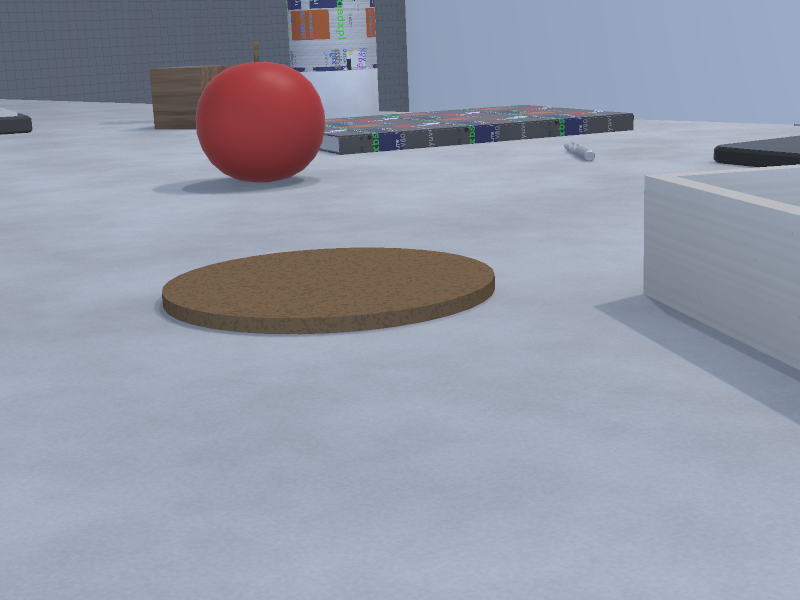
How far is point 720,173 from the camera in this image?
29.8 cm

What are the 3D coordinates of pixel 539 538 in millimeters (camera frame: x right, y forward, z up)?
(20, 163, -33)

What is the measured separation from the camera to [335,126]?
762 mm

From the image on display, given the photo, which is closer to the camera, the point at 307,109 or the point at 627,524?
the point at 627,524

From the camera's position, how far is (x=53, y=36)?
417.4 centimetres

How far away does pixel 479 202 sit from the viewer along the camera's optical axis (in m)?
0.479

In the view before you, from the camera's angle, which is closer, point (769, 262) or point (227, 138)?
point (769, 262)

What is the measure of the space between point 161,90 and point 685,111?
3.850 metres

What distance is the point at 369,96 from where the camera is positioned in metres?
1.003

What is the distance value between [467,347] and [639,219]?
18.0 centimetres

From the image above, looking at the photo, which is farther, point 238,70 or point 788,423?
point 238,70

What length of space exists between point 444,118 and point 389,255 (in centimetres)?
45.5

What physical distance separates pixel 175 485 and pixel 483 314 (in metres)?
0.122

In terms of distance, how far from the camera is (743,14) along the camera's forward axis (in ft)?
14.023

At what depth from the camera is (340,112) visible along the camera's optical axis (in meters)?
0.992

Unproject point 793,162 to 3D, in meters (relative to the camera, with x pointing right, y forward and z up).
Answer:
(0.182, 0.535, 0.063)

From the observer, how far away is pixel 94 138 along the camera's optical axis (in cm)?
88.6

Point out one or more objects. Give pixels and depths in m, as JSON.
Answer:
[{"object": "book", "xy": [465, 127], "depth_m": 0.722}]
